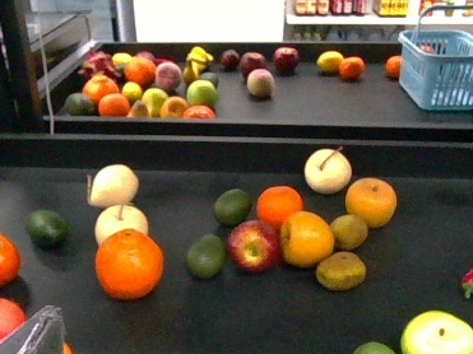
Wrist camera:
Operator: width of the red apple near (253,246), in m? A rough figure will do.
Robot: About 0.08 metres.
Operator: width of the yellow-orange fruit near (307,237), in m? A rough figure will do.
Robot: About 0.08 metres.
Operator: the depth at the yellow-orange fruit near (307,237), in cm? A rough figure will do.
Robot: Around 76 centimetres.
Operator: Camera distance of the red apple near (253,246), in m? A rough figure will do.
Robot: It's roughly 0.74 metres from the lens.
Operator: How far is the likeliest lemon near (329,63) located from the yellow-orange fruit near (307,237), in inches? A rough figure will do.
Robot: I get 42 inches.
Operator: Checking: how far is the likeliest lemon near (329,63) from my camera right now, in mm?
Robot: About 1667 millimetres from the camera.
